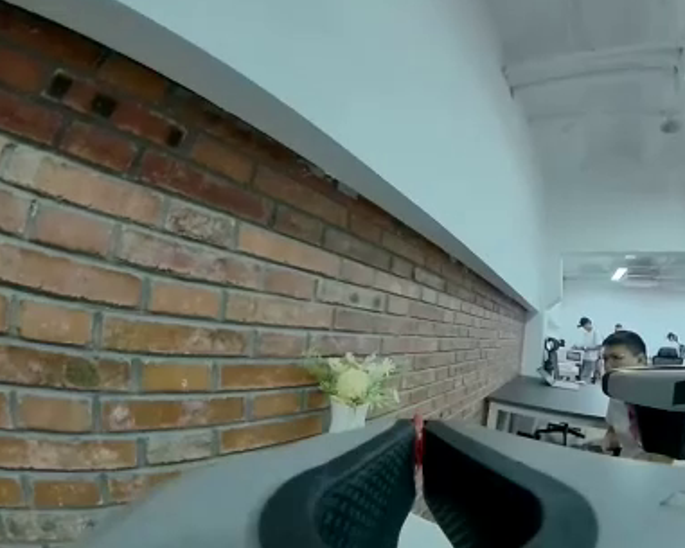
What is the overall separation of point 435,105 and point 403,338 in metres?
0.70

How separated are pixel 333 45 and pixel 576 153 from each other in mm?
3139

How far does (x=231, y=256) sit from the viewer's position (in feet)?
1.53

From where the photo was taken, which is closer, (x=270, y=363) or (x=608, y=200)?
(x=270, y=363)

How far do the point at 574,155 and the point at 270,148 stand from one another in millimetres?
3241

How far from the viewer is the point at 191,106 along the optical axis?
1.325ft

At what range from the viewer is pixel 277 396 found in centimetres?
51.1

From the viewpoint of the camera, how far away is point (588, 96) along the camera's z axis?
143.4cm

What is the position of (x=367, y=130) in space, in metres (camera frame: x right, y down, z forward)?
(0.038, -0.271, 0.484)

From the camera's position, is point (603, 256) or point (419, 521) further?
point (603, 256)

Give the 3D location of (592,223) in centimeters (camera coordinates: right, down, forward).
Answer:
(260.1, -59.9, 209.5)

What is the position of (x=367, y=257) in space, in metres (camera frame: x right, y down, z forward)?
(0.064, -0.042, 0.703)

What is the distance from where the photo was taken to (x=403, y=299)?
0.81m

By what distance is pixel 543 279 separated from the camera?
2.36 meters

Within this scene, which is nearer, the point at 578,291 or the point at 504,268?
the point at 504,268

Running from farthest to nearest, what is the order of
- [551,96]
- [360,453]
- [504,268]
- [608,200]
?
[608,200], [551,96], [504,268], [360,453]

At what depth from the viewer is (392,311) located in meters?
0.78

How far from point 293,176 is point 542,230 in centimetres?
268.3

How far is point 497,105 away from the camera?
1.17 metres

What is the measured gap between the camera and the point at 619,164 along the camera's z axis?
190.1cm

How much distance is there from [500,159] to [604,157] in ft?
7.49

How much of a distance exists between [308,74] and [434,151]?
1.333ft

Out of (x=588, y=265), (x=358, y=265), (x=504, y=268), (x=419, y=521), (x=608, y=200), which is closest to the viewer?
(x=419, y=521)
